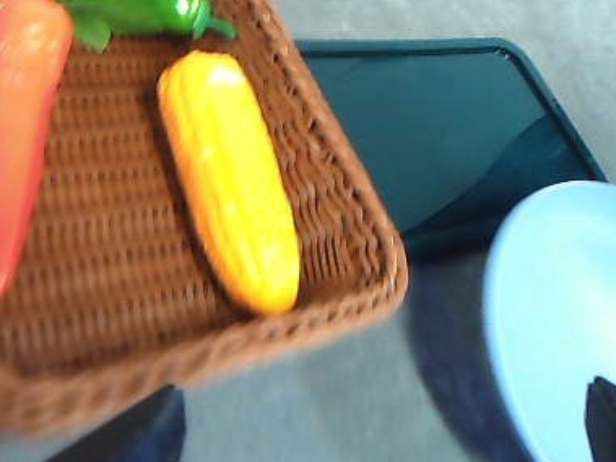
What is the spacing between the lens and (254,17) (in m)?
0.400

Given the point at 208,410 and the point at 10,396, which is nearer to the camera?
the point at 10,396

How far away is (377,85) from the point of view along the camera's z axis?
0.502 meters

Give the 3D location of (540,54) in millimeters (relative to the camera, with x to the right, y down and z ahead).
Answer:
(201, -153, 622)

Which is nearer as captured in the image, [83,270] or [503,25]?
[83,270]

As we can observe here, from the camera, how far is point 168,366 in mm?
269

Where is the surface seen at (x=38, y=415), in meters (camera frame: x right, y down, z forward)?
(-0.085, 0.058, 0.246)

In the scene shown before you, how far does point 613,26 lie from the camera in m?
0.709

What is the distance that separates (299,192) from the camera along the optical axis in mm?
373

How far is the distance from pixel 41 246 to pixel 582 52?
0.518 m

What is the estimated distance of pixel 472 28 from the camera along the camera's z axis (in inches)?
23.51

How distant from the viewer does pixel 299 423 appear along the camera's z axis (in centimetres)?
34.8

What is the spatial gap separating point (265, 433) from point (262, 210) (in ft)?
0.331

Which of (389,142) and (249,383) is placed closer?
(249,383)

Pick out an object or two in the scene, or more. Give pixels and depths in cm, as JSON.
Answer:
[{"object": "brown woven wicker basket", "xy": [345, 181], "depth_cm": 36.2}, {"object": "dark rectangular tray", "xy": [441, 132], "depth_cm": 50.3}]

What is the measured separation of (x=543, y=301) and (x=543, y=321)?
0.012 meters

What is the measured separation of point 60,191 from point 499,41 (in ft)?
1.271

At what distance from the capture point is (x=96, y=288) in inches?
13.02
